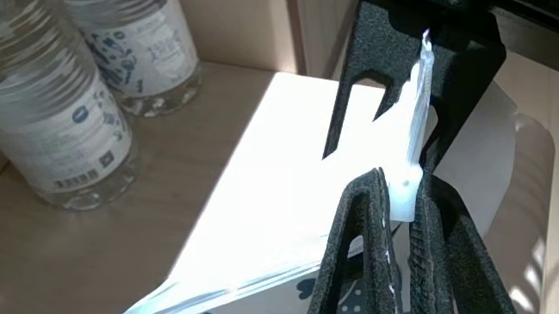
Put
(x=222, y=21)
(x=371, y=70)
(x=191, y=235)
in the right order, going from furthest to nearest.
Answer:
1. (x=222, y=21)
2. (x=191, y=235)
3. (x=371, y=70)

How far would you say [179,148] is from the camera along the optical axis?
0.385 metres

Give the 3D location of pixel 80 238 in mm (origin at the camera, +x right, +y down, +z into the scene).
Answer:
(-117, 50, 349)

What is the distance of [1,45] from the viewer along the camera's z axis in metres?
0.285

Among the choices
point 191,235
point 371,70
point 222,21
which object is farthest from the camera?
point 222,21

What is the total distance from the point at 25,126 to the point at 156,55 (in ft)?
0.322

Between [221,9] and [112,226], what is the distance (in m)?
0.162

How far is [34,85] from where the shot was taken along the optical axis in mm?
301

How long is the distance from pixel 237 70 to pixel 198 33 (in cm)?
3.7

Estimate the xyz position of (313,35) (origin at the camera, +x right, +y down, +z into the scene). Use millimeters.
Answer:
(27, -87, 416)

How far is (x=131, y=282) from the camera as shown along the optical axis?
12.74 inches

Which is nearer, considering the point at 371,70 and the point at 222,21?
the point at 371,70

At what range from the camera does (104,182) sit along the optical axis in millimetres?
355

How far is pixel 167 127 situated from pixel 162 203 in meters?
0.063

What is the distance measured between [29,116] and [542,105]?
1.338m

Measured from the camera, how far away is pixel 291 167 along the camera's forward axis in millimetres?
361

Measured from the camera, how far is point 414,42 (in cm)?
17.7

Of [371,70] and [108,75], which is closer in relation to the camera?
[371,70]

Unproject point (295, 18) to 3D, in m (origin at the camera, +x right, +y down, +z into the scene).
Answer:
(0.012, -0.093, 0.392)

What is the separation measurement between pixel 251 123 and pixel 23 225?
15.5cm

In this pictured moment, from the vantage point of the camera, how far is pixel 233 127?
390 mm

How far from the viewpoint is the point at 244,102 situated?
40.4cm

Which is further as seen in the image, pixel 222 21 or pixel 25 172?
pixel 222 21
